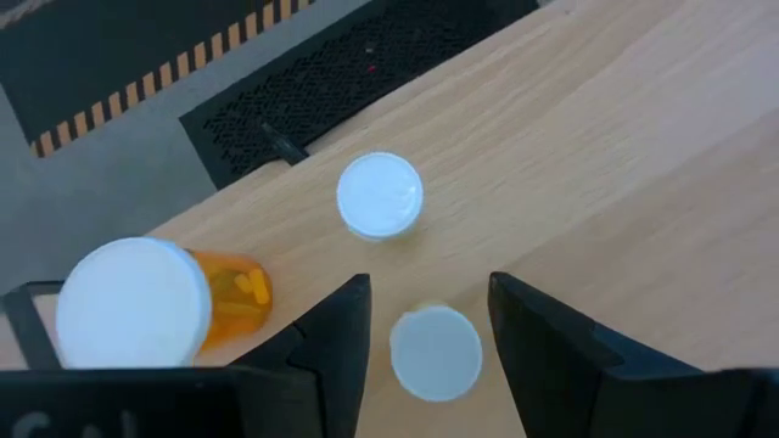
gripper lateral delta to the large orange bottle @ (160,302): left: 8 centimeters
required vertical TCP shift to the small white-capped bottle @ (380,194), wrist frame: up: 2 centimeters
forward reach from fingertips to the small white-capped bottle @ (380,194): 2 centimeters
